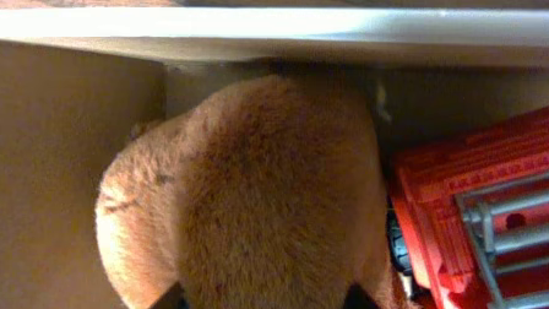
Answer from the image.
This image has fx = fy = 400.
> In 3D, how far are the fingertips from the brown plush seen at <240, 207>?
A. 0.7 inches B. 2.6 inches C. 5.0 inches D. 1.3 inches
D. 1.3 inches
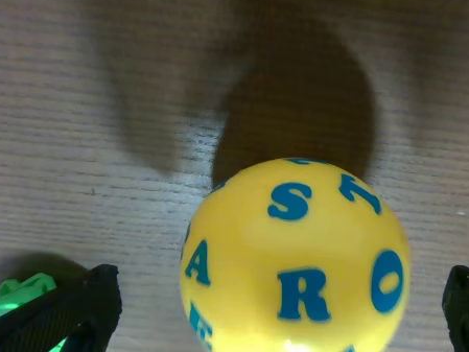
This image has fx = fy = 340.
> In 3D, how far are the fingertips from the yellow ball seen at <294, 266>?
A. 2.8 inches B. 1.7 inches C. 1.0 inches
C. 1.0 inches
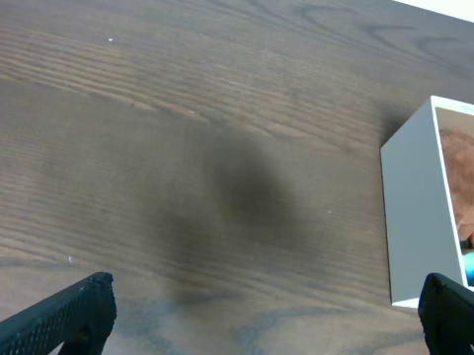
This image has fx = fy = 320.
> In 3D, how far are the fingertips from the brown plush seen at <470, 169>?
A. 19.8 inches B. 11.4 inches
B. 11.4 inches
